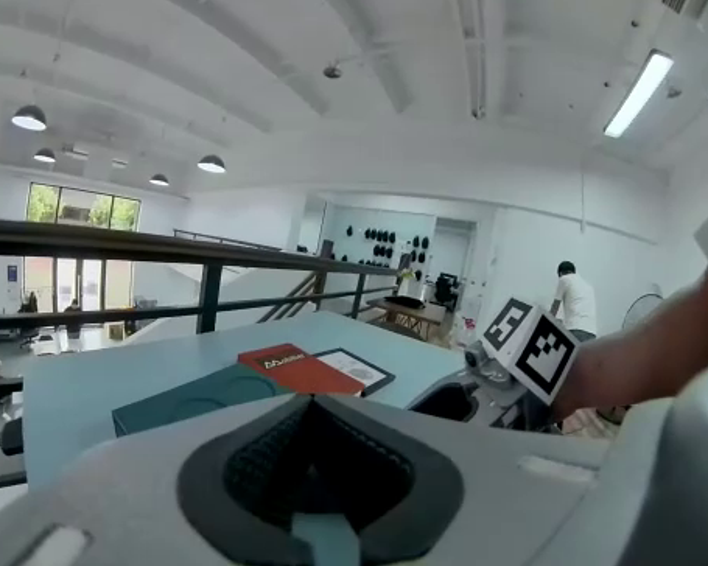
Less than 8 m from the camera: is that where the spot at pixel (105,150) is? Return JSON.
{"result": true}
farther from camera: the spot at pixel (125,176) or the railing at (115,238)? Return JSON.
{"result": "spot at pixel (125,176)"}
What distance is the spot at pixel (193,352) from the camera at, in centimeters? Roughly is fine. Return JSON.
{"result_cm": 49}
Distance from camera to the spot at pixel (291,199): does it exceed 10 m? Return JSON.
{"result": false}
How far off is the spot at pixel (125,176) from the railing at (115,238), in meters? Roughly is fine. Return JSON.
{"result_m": 6.82}
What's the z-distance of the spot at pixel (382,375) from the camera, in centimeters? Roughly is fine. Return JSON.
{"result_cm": 62}
